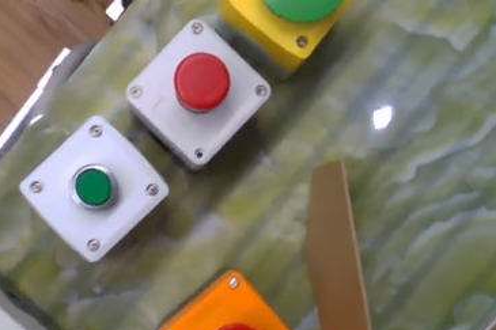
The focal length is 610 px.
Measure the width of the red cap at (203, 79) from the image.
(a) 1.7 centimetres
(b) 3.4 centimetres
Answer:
(b)
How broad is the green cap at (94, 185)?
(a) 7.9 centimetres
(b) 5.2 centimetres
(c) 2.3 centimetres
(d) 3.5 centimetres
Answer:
(c)
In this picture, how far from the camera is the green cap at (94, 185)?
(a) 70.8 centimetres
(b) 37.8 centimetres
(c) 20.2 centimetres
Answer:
(b)
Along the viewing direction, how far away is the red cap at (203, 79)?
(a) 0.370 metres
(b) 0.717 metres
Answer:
(a)
